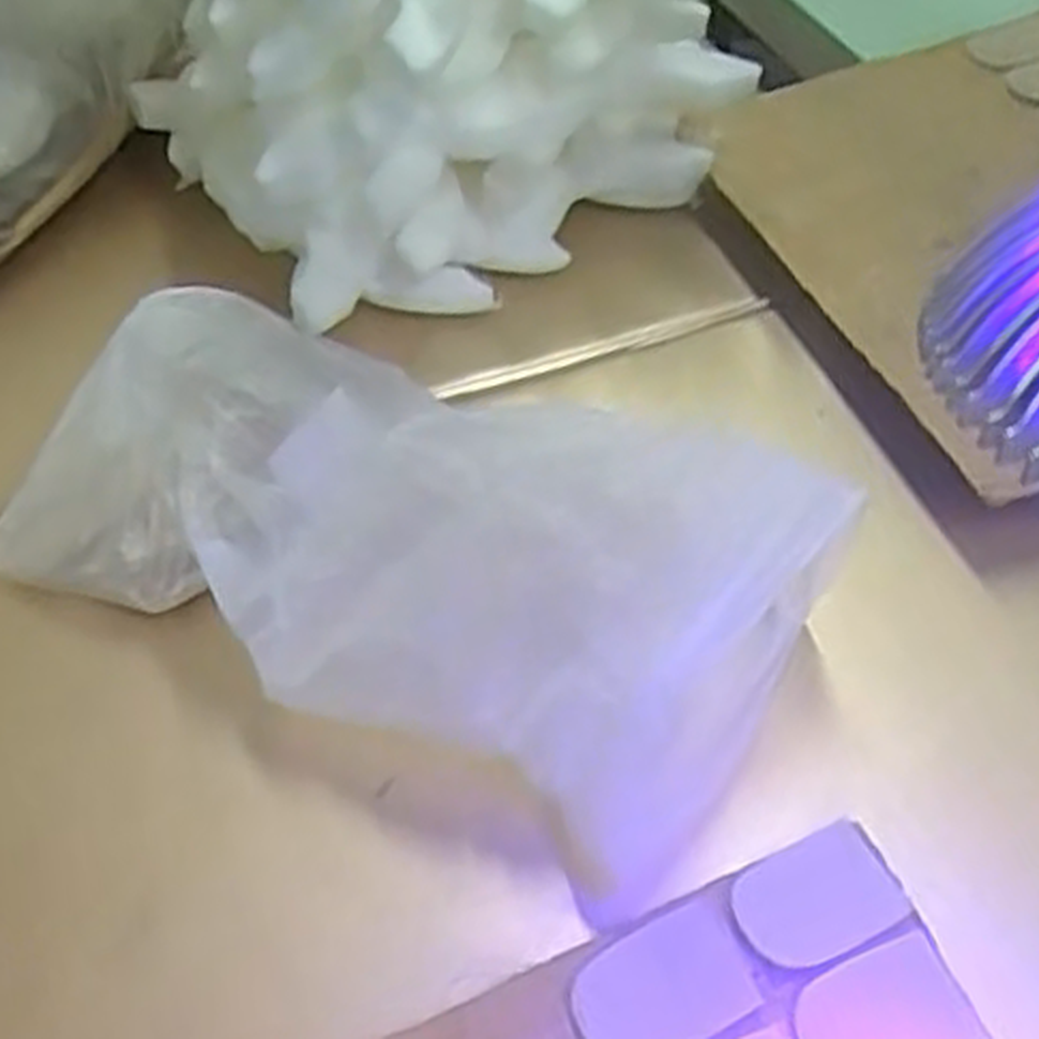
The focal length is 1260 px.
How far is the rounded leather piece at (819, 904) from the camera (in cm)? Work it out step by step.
Edges: (745, 938), (885, 864)
Real span ≈ 4.5 cm
Span in the image = √((885 − 745)² + (938 − 864)²) = 158 px
Distance = focal length × real span ÷ span in the image = 1260 × 4.5 ÷ 158 = 35.9 cm
